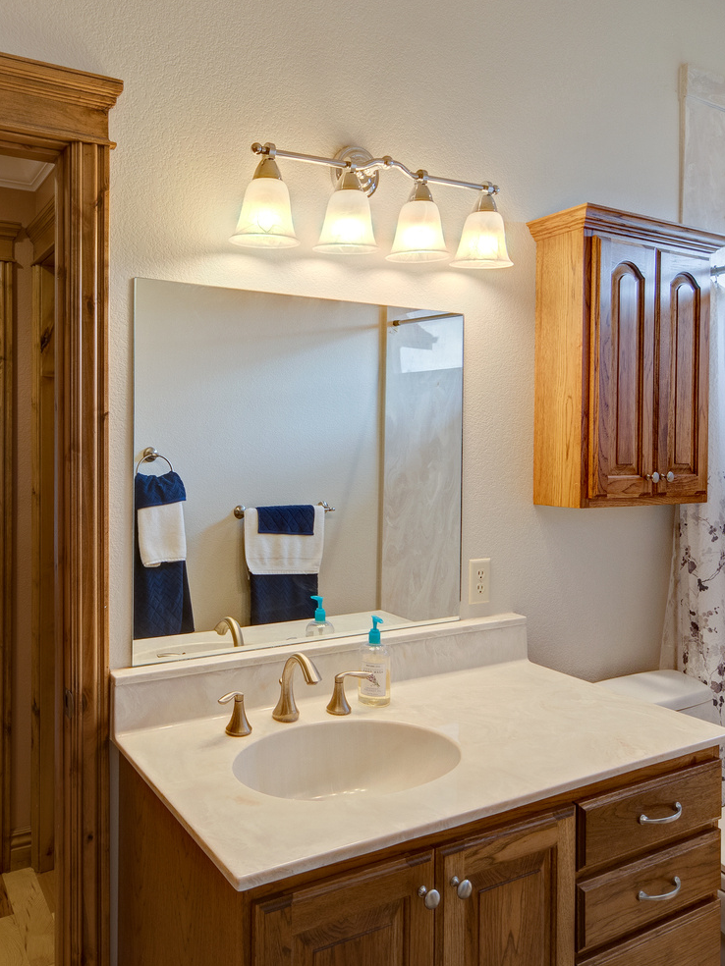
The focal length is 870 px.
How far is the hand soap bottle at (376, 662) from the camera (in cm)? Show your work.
Edge pixels: (374, 617), (374, 706)
Actual span: about 18.8 cm
Span in pixels = 706 - 617 = 89 px
Distance from the camera = focal length * actual span / span in pixels = 870 * 18.8 / 89 = 183.8 cm
